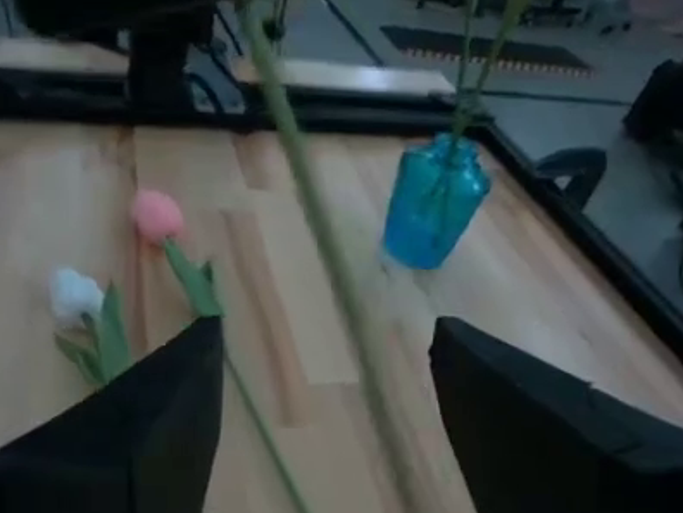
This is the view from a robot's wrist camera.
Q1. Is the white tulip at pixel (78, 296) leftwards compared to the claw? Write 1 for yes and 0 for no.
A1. 1

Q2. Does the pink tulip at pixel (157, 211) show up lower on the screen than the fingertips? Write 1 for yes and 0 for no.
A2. 0.

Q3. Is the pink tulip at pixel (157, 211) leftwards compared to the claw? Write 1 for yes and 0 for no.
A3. 1

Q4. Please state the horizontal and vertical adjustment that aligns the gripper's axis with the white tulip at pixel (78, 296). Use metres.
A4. The alignment correction needed for the white tulip at pixel (78, 296) in the gripper's own frame is 0.135 m left and 0.094 m down.

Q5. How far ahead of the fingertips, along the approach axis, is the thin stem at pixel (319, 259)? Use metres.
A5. The along-axis distance from the fingertips to the thin stem at pixel (319, 259) works out to 0.305 m.

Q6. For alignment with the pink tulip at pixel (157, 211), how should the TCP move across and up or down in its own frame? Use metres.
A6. Aligning the claw with the pink tulip at pixel (157, 211) in the gripper's frame takes 0.101 m left and 0.064 m down.

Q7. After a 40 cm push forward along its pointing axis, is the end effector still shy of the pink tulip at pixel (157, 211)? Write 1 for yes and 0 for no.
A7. 0

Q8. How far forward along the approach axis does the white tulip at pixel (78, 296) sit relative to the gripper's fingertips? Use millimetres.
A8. For the fingertips to be even with the white tulip at pixel (78, 296), the arm must advance 213 mm.

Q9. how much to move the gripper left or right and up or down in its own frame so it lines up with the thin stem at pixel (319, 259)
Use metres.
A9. The sideways and vertical offset from the gripper's axis to the thin stem at pixel (319, 259) is 0.019 m right and 0.106 m down.

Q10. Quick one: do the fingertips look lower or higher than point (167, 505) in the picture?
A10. The fingertips are higher in the picture.

